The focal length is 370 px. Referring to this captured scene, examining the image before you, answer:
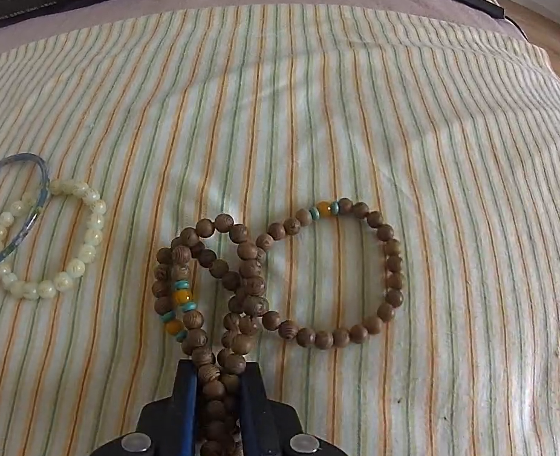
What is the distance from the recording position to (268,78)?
19.2 cm

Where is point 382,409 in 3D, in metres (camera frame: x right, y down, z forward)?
(0.037, 0.059, 0.113)

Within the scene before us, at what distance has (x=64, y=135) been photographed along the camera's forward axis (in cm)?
17.1

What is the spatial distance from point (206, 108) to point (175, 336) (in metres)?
0.114

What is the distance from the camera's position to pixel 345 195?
0.507 feet

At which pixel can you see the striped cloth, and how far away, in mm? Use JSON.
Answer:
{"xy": [451, 217], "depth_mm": 153}

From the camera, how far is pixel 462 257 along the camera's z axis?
14.4 cm

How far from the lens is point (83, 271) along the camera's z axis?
13.1cm

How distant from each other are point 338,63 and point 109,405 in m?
0.207

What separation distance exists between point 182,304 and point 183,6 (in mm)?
252

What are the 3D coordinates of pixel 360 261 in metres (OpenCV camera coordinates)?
(0.031, 0.012, 0.139)

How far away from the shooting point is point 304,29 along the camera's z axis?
8.83 inches

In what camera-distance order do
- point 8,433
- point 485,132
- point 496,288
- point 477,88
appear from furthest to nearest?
point 477,88, point 485,132, point 496,288, point 8,433

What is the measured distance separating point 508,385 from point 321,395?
3.13 inches

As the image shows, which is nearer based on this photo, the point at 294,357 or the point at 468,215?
the point at 294,357

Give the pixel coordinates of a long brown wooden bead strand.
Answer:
[248,272]

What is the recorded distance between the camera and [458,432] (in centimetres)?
10.9

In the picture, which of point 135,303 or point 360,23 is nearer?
point 135,303

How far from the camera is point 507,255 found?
146 mm
